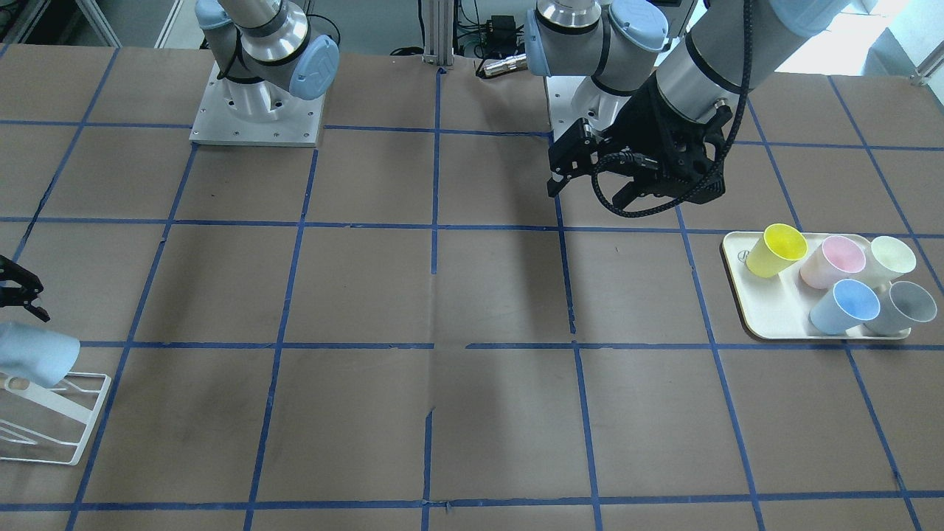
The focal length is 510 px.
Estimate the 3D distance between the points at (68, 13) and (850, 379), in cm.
323.4
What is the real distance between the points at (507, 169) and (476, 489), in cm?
60.8
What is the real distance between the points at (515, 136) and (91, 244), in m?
0.824
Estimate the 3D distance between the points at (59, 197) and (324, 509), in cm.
77.2
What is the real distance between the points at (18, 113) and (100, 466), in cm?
78.8
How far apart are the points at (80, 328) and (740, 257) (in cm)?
114.8
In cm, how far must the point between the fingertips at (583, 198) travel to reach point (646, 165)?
17.6
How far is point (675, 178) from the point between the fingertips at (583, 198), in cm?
17.8
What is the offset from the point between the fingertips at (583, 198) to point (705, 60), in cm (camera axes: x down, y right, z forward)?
-8.4, 5.7, -19.8
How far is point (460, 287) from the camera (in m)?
0.909
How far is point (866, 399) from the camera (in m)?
0.838
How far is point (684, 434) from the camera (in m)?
0.799
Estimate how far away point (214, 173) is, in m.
1.008
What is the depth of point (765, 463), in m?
0.779
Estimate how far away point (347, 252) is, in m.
0.936
